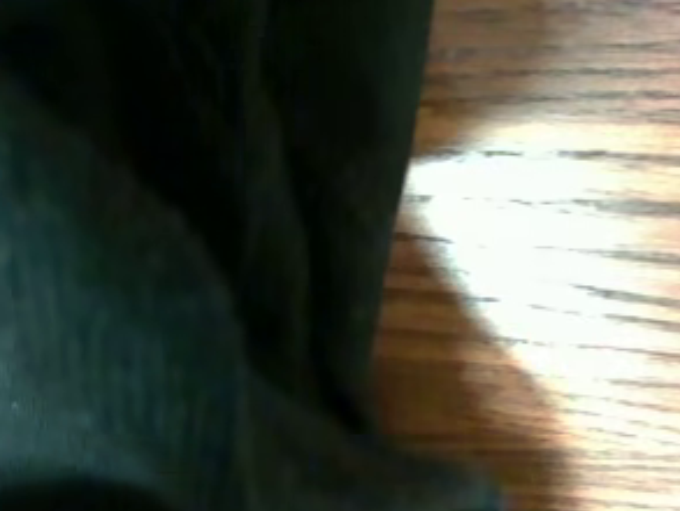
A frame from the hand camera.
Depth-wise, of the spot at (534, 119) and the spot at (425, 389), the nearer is the spot at (534, 119).
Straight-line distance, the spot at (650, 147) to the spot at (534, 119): 1.7 centimeters.
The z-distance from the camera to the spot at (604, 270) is 12.4 centimeters.
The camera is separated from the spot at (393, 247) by 12.9 centimeters.
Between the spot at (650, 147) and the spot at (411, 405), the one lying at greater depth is the spot at (411, 405).
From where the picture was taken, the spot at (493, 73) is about 10.7 centimeters away.
